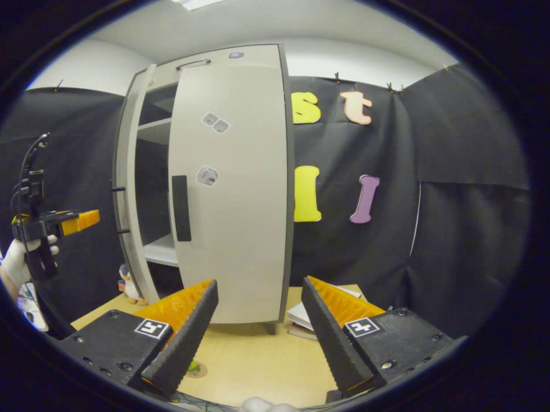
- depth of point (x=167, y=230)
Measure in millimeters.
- About 691 millimeters from the camera.
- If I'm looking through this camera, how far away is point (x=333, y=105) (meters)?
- Its depth is about 0.843 meters.
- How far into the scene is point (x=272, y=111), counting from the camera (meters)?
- 0.358 meters, roughly.
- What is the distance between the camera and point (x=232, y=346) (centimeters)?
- Somewhere near 41.7 centimeters.
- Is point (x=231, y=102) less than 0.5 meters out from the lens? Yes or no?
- Yes.
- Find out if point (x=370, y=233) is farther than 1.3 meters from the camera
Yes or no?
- No.
